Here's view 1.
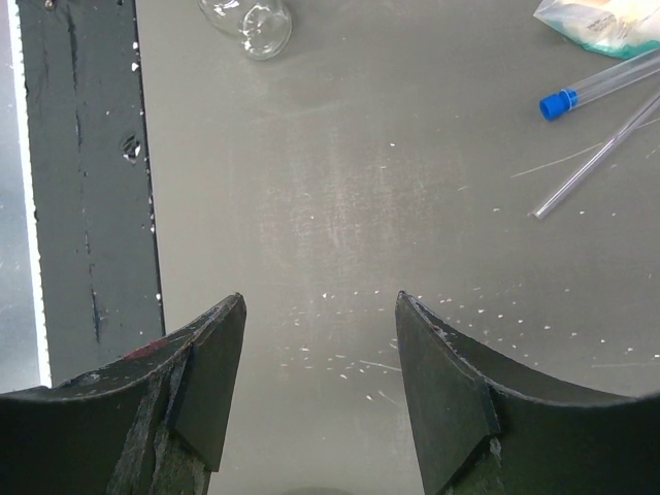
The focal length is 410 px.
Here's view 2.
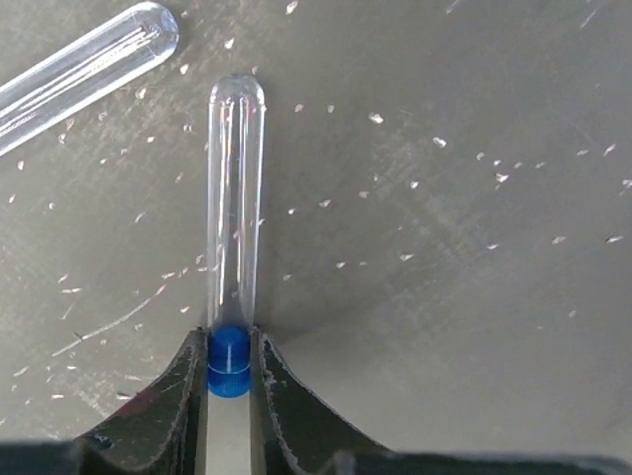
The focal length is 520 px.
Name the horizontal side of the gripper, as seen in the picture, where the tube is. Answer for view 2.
Left
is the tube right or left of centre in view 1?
Right
